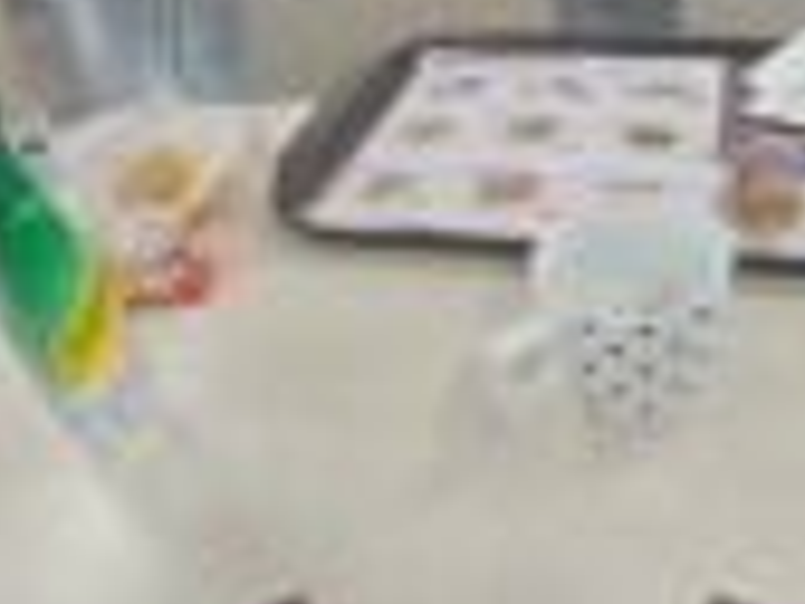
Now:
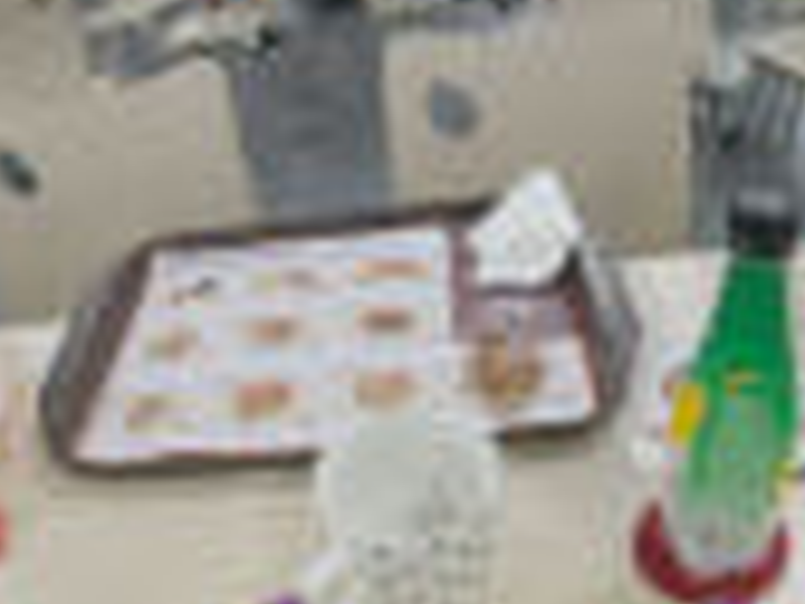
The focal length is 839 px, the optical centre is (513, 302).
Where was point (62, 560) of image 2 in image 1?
[265, 311]
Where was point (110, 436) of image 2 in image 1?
[343, 204]
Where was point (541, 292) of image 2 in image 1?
out of view
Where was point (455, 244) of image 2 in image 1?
[732, 77]
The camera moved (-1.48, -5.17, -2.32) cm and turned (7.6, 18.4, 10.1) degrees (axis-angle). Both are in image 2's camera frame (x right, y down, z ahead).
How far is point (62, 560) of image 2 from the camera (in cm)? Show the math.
Same point in image 1: (265, 311)
Lens distortion: too large to triangulate
Depth by eye ≈ 44.3 cm
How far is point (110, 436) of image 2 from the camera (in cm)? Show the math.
Same point in image 1: (343, 204)
Lens distortion: too large to triangulate
Depth by eye ≈ 53.1 cm
